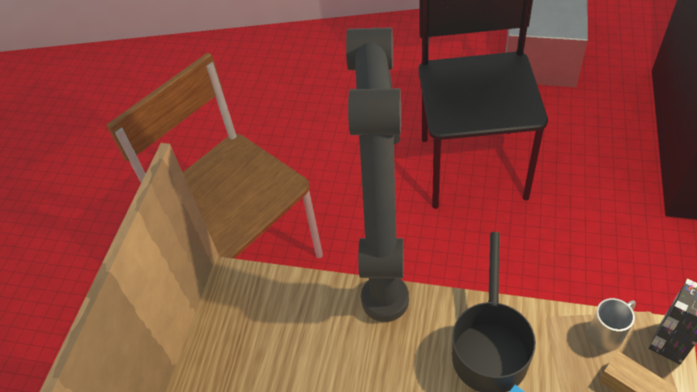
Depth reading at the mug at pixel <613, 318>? The mug at pixel <613, 318> lies at roughly 1.48 metres from the camera.
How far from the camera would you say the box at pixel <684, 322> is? The camera sees the box at pixel <684, 322> at a depth of 1.32 metres.
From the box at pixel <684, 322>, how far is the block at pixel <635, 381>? Between the box at pixel <684, 322> and the block at pixel <635, 381>, the distance is 0.15 metres.
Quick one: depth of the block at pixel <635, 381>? The distance between the lens and the block at pixel <635, 381> is 1.36 metres.
